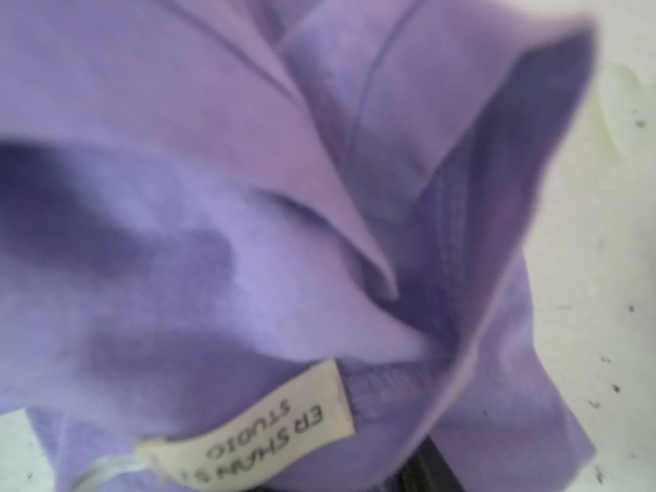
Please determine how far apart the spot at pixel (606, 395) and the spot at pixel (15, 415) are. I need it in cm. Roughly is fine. 22 centimetres
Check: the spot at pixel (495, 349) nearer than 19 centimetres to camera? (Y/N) Y
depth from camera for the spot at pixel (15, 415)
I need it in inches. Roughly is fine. 4 inches
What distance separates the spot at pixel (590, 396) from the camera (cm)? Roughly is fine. 10 centimetres
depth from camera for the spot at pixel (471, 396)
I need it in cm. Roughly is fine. 9 centimetres
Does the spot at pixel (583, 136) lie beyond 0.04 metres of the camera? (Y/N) Y
